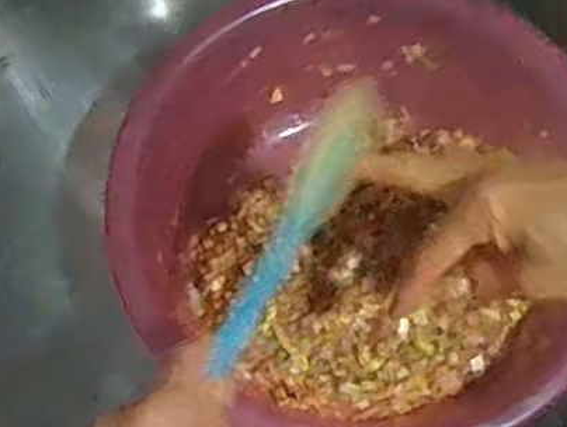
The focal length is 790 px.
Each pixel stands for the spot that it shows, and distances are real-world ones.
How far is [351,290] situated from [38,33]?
1.280 feet

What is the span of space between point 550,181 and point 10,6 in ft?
1.715

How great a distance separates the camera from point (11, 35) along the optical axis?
27.57 inches

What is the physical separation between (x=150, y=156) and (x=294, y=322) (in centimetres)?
14.5

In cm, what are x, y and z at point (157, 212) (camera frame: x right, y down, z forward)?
(-8.5, 0.0, 52.5)

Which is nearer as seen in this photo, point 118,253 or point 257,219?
point 118,253

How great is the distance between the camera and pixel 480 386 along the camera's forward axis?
510 millimetres

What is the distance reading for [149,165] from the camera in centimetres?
51.0

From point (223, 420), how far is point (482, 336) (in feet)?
0.728

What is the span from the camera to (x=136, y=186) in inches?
19.51

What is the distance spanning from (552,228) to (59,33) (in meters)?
0.516

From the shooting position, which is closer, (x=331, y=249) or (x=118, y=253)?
(x=118, y=253)

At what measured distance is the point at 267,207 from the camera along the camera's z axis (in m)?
0.562

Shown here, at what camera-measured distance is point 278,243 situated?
54.3 cm

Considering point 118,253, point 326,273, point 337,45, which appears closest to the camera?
point 118,253

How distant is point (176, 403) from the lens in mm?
323

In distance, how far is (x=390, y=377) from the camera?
49.6 cm

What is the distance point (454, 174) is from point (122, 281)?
205 millimetres

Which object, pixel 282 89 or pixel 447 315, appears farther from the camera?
pixel 282 89

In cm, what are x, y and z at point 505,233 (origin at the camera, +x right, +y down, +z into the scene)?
(10.2, 1.0, 37.0)

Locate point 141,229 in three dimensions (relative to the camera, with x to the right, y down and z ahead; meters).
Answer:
(-0.090, 0.010, 0.490)

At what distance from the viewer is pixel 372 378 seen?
0.495 meters

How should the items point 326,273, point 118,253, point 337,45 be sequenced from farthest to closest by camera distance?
point 337,45, point 326,273, point 118,253
